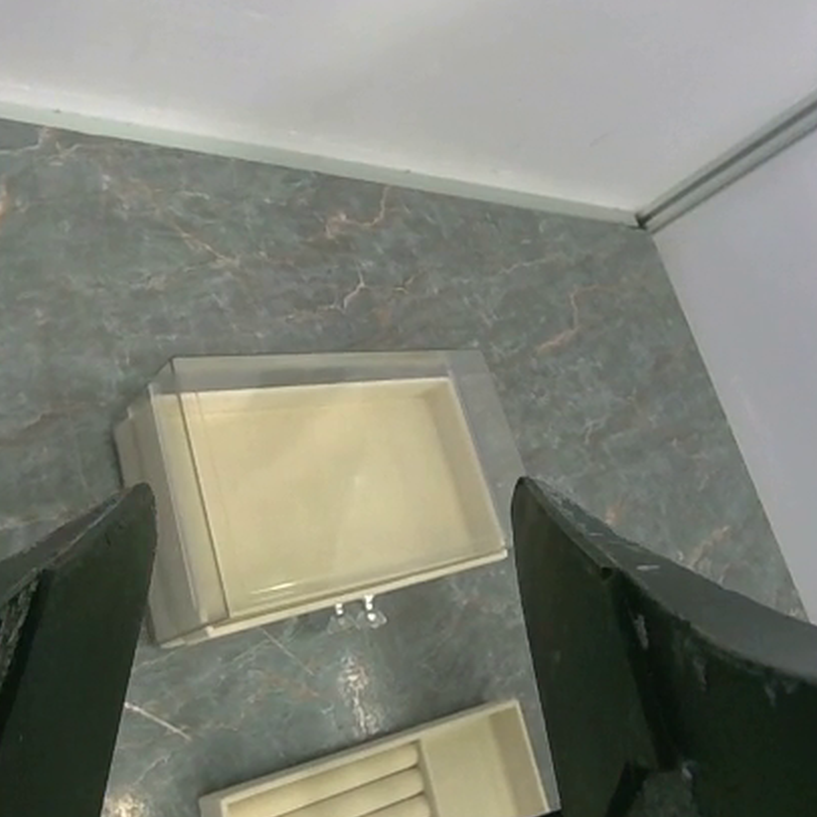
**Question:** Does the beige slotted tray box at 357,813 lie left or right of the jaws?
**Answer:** right

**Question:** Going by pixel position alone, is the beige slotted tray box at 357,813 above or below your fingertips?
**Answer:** below

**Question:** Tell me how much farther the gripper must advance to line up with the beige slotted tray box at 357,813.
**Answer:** roughly 0.025 m

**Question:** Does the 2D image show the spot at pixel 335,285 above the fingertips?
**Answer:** yes

